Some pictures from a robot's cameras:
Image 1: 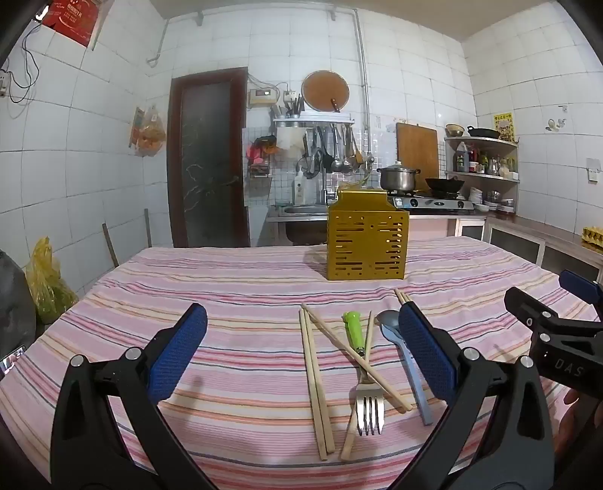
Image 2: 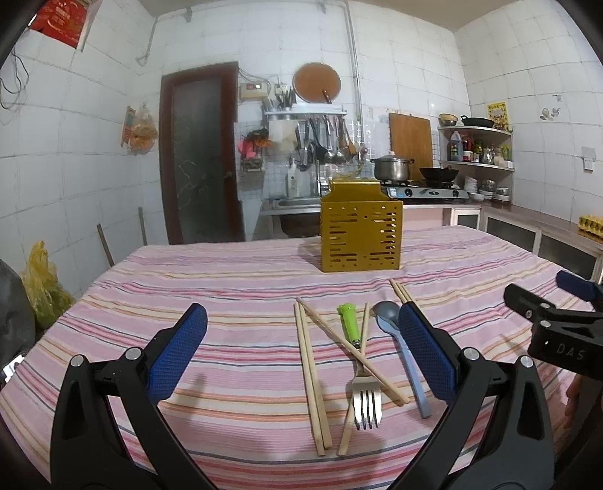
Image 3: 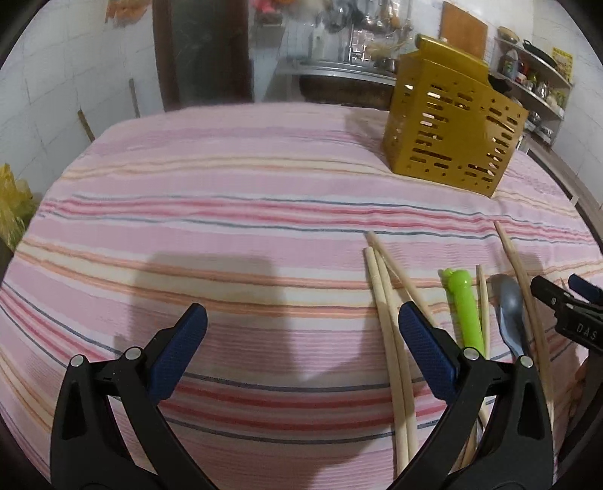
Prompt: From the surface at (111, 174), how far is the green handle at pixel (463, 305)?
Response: 37.0 centimeters

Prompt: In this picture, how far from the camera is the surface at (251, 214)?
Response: 17.2 centimeters

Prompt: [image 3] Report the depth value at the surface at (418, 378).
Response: 9.9 centimeters

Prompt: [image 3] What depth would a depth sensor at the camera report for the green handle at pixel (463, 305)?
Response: 12.1 centimeters

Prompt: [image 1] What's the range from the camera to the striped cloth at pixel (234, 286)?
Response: 39.0 centimeters

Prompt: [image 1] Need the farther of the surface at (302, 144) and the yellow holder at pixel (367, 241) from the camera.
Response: the surface at (302, 144)

